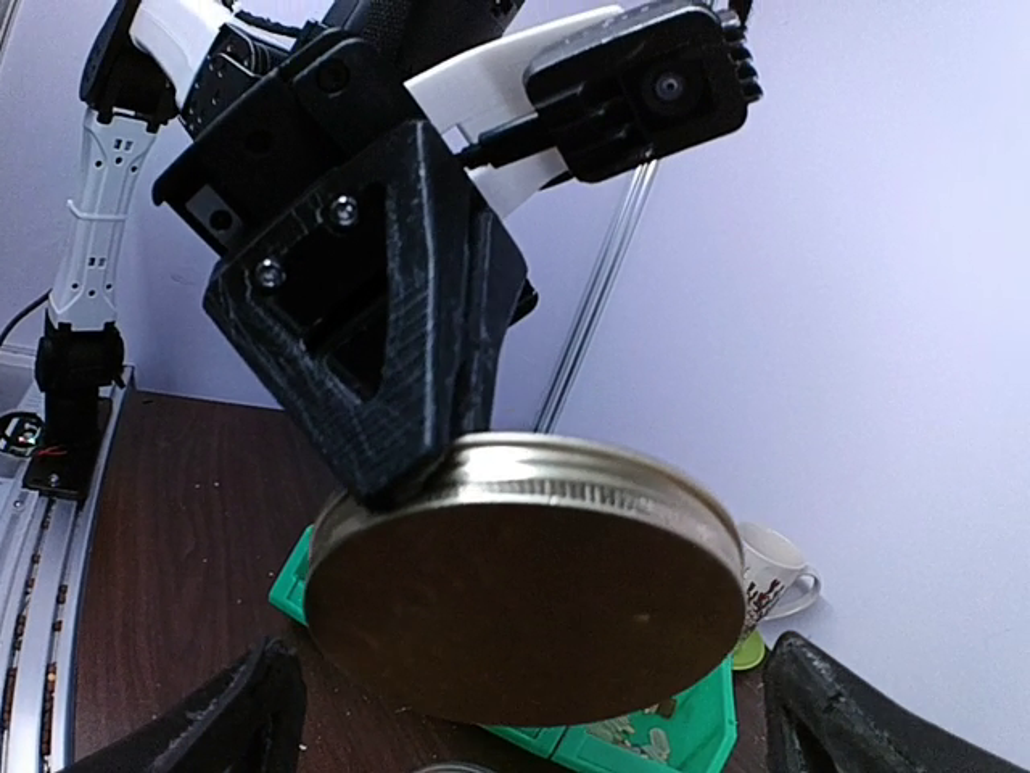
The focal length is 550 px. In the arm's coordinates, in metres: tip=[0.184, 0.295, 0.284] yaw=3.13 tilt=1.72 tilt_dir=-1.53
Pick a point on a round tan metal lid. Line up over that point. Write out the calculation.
Round tan metal lid: pixel (556, 583)
Spot straight below the gripper: (532, 675)
Error right in the picture ≈ -0.006 m, ignoring height (the point only appears right of the landing spot because of the viewpoint)
Error up in the picture ≈ -0.005 m, ignoring height (the point only appears above the landing spot because of the viewpoint)
Picture right, in the arm's axes = (cos(yaw), sin(yaw)) = (cos(3.13), sin(3.13)) = (-1.000, 0.012)
Picture up, in the arm's axes = (-sin(yaw), cos(yaw)) = (-0.012, -1.000)
Move = error right × picture right + error up × picture up = -0.006 × (-1.000, 0.012) + (-0.005) × (-0.012, -1.000) = (0.006, 0.005) m
Target = tip + move = (0.184, 0.295) + (0.006, 0.005) = (0.190, 0.300) m
Distance to move = √(0.006² + 0.005²) = 0.008 m
Lined up to begin with (within 0.02 m)? 0.008 < 0.02, so yes
